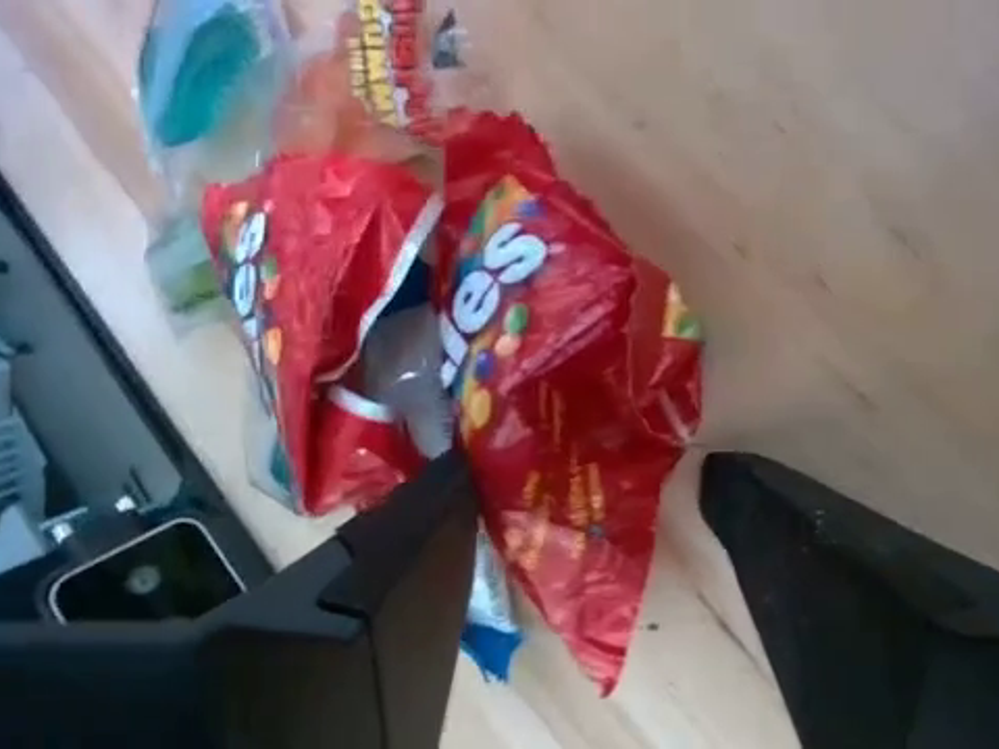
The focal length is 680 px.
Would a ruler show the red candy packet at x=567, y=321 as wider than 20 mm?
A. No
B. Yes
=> B.
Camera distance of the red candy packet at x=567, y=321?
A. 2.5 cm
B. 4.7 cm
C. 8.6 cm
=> C.
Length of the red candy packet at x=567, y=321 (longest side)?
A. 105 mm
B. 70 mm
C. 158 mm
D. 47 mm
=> B.
